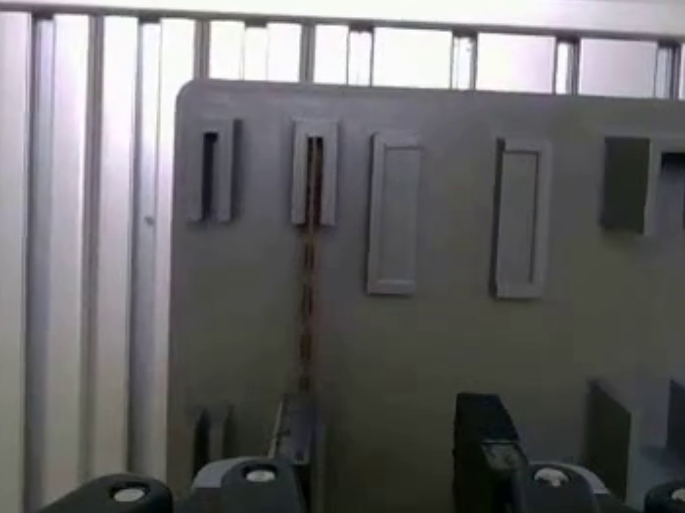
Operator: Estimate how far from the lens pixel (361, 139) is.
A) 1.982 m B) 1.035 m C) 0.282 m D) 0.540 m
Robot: C)
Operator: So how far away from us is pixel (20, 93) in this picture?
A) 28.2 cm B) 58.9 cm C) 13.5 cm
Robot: A)
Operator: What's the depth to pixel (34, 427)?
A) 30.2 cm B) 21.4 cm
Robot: A)
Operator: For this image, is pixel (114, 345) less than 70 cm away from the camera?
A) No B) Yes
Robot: B)
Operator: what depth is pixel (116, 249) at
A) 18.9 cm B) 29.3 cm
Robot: B)
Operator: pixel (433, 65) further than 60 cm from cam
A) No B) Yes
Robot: A)
